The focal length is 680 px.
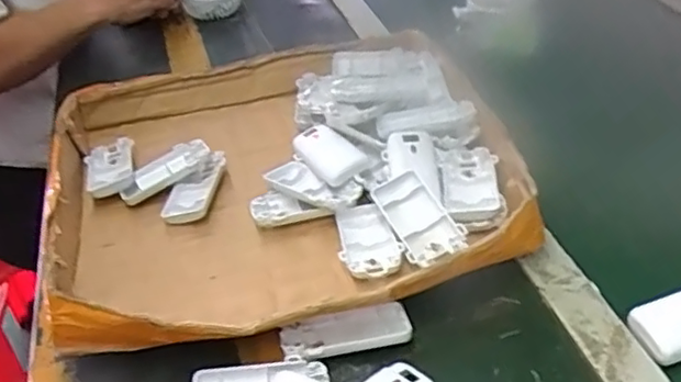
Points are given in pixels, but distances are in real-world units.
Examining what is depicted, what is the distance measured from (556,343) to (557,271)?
69mm

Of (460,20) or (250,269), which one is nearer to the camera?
(250,269)

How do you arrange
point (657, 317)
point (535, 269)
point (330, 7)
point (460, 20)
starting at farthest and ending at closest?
point (330, 7)
point (460, 20)
point (535, 269)
point (657, 317)

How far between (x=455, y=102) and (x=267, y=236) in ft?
0.744

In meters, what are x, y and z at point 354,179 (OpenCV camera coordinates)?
(0.012, -0.010, 0.602)

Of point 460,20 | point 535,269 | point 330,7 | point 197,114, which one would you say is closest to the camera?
point 535,269

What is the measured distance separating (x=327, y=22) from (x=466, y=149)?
44.6cm

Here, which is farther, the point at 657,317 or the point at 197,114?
the point at 197,114

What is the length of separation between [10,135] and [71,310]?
459mm

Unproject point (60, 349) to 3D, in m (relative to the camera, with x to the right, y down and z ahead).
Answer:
(-0.204, 0.116, 0.494)

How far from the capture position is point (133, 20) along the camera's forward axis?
89.9 centimetres

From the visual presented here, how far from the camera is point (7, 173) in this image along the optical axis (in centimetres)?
90.3

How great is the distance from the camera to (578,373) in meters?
0.478

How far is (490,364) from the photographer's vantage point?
48.9 cm

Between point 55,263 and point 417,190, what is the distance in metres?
0.295

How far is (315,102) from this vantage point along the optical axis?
69.4 cm

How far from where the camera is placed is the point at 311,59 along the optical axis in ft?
2.508

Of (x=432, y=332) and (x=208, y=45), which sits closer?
(x=432, y=332)

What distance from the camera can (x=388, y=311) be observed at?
20.54 inches

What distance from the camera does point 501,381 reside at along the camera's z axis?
0.480 meters

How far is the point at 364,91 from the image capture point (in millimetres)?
671

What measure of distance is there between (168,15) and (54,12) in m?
0.158

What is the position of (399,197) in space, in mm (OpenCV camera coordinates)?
(50, 5, 580)
